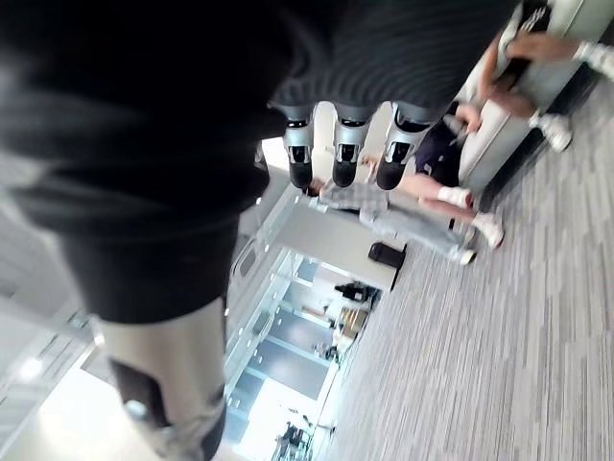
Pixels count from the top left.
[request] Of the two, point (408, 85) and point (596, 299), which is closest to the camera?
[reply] point (408, 85)
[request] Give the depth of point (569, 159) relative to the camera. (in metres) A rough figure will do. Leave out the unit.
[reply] 1.4
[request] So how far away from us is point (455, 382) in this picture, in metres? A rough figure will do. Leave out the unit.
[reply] 1.6
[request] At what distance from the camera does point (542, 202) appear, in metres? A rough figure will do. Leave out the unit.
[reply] 1.5
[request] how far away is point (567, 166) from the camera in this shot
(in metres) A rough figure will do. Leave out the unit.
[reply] 1.4
